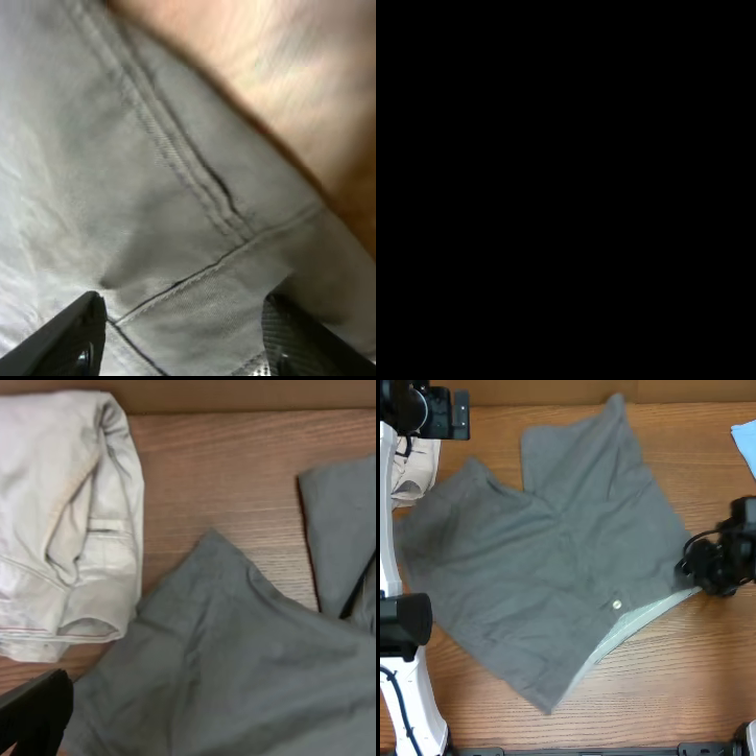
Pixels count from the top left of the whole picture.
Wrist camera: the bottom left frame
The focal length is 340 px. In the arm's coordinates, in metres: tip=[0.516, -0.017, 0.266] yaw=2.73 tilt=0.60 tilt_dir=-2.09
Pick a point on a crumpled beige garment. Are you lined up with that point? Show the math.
Crumpled beige garment: at (5, 516)
Where the gripper would land if it went straight down: (216, 636)
Error right in the image: about -0.209 m
Error up in the image: about 0.116 m
Image right, in the arm's axes = (cos(yaw), sin(yaw)) = (cos(2.73), sin(2.73)) = (-0.916, 0.400)
Image up, in the arm's axes = (-sin(yaw), cos(yaw)) = (-0.400, -0.916)
Move = error right * image right + error up * image up = -0.209 * (-0.916, 0.400) + 0.116 * (-0.400, -0.916) = (0.145, -0.190) m
Goal = tip + move = (0.516, -0.017) + (0.145, -0.190) = (0.661, -0.207) m
Length of the move = sqrt(0.145^2 + (-0.190)^2) = 0.239 m
Lined up (within 0.02 m)? 0.239 >= 0.02, so no
